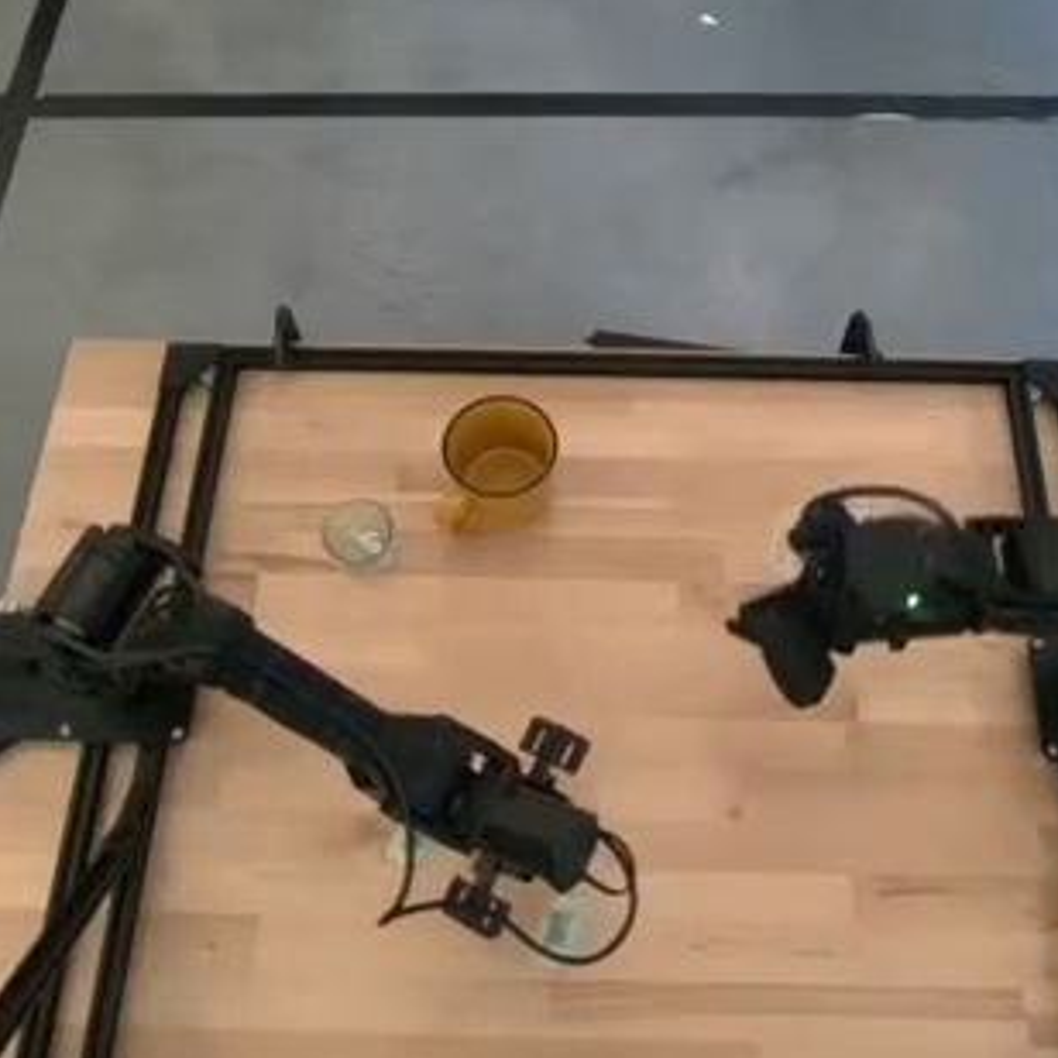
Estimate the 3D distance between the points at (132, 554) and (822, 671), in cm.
47.9
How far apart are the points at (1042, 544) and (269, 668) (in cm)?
51.7
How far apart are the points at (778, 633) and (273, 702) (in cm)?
34.7
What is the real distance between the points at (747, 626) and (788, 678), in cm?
9.5
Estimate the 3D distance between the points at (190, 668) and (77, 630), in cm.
7.7
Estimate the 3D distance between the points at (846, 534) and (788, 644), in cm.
10.2
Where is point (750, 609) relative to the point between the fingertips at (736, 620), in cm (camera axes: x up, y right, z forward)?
0.8, 1.2, 0.5
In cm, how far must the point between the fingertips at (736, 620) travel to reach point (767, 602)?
2.9
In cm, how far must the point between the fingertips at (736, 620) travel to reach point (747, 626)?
3.2
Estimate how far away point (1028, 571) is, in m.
0.74
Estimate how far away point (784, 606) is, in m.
0.83
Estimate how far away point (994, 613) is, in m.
0.73
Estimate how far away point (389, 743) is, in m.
0.75
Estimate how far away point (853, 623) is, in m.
0.81
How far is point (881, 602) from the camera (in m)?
0.80
